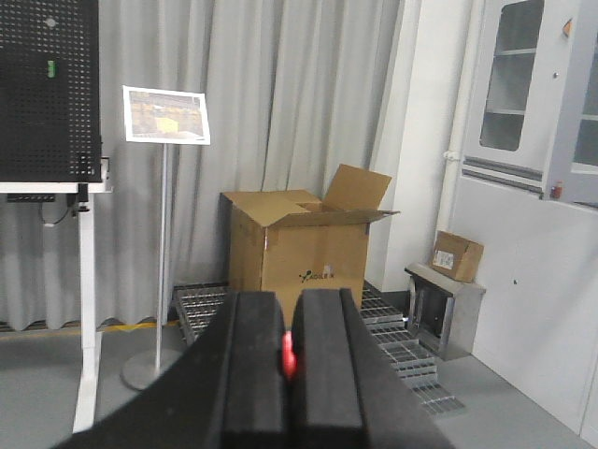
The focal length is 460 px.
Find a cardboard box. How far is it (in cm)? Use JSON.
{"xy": [299, 247], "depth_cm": 185.0}
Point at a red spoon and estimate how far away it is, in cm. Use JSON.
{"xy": [288, 355], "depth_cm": 9.8}
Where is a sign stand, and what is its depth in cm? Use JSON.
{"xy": [165, 114], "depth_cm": 163.7}
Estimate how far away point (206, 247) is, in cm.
238.3
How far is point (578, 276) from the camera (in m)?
1.773
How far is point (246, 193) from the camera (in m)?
2.351
